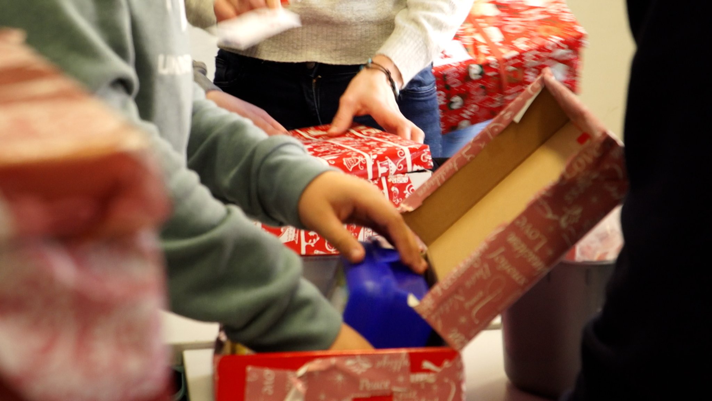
Prompt: What is the distance between the sweater sleeve located at (x=249, y=165) and point (x=546, y=256), measured point to point?
Response: 0.387 m.

Prompt: Check which of point (x=546, y=256) and point (x=29, y=275) is farther from the camera.
Response: Point (x=546, y=256).

Prompt: Judging from the image, how far is the blue jeans located at (x=318, y=93) from point (x=652, y=256)?
Response: 0.974 m.

Prompt: i need the depth for the blue jeans located at (x=318, y=93)
Response: 1.687 m.

Prompt: Check whether the distance from the camera to the sweater sleeve located at (x=249, y=165) exceeds 2.1 m. Write 1 for yes and 0 for no.
Response: 0

Prompt: Order point (x=569, y=226) and point (x=652, y=256) by distance to the camera: which is closest?
Response: Point (x=652, y=256).

Prompt: What's the straight distance from point (x=29, y=275) over to point (x=569, y=226)?
Response: 0.559 m.

